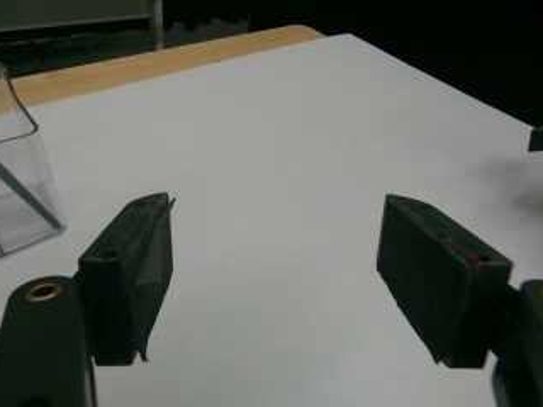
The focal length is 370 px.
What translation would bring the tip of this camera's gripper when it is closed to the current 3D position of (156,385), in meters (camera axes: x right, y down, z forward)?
(-0.062, 0.092, 0.081)

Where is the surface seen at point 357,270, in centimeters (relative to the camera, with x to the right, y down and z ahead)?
(6.4, 5.0, 28.3)

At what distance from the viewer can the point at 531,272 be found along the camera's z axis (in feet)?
1.053

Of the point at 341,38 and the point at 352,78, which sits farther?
the point at 341,38

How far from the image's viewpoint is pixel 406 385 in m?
0.227

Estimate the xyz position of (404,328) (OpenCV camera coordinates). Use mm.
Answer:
(89, 84, 256)

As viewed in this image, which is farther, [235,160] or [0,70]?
[235,160]

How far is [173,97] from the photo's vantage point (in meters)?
0.401

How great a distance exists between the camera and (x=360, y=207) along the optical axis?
335mm

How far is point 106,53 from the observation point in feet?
6.072

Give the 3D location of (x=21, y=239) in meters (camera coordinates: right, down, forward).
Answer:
(-0.166, 0.024, 0.230)

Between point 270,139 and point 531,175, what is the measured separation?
0.970 feet

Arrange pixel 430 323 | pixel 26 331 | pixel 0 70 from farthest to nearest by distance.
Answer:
pixel 0 70 → pixel 430 323 → pixel 26 331

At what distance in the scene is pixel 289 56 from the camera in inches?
21.01

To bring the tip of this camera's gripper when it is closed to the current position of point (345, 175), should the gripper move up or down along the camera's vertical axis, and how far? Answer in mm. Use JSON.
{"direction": "up", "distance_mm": 35}

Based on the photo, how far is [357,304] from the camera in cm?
26.1

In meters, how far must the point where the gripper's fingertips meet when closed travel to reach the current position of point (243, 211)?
0.190

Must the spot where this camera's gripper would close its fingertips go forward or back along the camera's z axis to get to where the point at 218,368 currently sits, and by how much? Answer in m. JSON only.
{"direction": "forward", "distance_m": 0.095}

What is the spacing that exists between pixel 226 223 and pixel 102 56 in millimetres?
1902

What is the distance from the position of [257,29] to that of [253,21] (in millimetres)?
45

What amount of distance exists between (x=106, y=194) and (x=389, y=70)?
461 millimetres

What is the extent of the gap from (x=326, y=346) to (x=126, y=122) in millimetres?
273

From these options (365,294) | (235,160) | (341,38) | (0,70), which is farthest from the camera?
(341,38)

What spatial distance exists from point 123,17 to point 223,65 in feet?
4.717

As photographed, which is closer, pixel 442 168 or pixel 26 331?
pixel 26 331

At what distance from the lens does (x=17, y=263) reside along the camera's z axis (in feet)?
0.745

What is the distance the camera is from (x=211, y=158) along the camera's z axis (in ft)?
1.121
